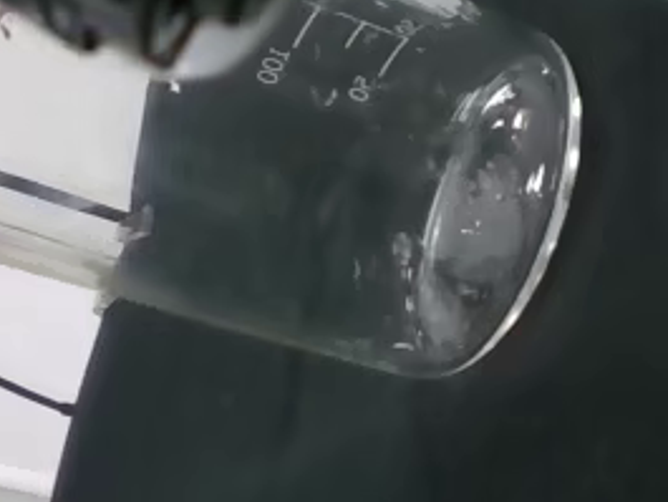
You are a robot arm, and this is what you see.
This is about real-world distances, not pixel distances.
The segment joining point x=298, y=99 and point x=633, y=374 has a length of 3in.
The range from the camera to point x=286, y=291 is 10in.
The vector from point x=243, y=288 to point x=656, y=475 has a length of 3in.
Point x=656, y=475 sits 7in from the camera.
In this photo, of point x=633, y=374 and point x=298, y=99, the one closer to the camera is point x=633, y=374.
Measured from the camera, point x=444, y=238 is 10in away.
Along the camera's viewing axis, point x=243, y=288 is 9in out.
